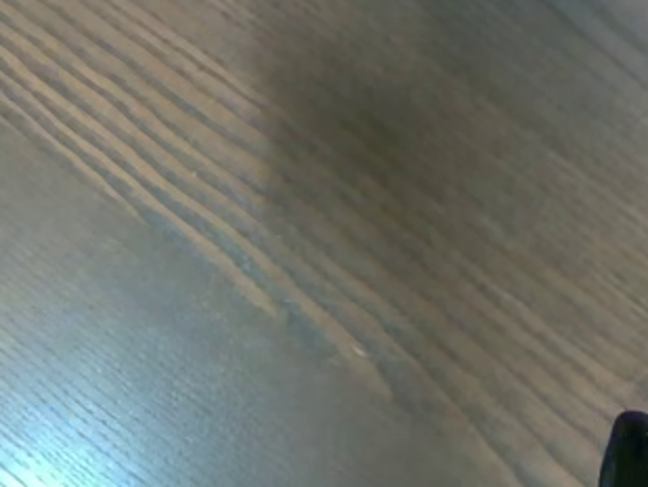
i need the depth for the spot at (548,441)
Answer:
Around 0.323 m.
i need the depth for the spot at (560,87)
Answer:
Around 0.339 m.
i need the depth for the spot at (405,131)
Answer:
Around 0.324 m.
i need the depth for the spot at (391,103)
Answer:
Around 0.324 m.
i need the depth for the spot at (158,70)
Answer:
Around 0.307 m.
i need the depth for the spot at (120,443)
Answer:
Around 0.291 m.
